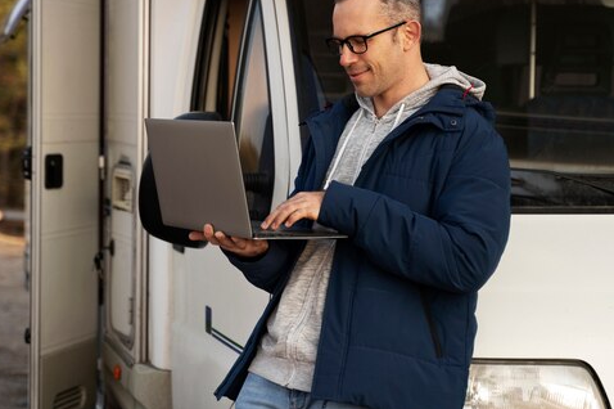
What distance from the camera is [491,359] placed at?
2.78 metres

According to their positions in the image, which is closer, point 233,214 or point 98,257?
point 233,214

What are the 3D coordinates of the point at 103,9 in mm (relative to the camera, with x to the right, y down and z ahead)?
(-870, -831, 4954)

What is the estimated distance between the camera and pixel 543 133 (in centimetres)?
352

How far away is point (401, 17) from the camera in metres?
2.58

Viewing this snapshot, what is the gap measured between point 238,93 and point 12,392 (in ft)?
11.0

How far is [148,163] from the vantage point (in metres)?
3.23

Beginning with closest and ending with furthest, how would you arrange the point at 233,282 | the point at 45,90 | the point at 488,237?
1. the point at 488,237
2. the point at 233,282
3. the point at 45,90

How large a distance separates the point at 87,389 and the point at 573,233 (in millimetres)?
2735

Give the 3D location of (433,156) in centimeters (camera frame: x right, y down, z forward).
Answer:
(27, -10, 251)

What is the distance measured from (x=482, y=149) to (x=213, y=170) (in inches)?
22.9

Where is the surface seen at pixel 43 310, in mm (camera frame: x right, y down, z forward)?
(-1086, 436, 4794)

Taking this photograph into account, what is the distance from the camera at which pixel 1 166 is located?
1627 centimetres

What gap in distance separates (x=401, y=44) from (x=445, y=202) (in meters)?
0.39

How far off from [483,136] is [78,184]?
2749 mm

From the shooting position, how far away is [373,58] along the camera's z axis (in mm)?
2577

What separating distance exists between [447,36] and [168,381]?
5.40 ft

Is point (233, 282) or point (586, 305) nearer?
point (586, 305)

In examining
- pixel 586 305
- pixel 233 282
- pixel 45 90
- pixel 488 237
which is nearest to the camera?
pixel 488 237

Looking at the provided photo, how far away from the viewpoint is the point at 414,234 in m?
2.37

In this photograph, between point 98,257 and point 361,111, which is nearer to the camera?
point 361,111

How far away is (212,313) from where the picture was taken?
3863 millimetres

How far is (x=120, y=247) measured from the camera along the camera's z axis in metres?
4.79
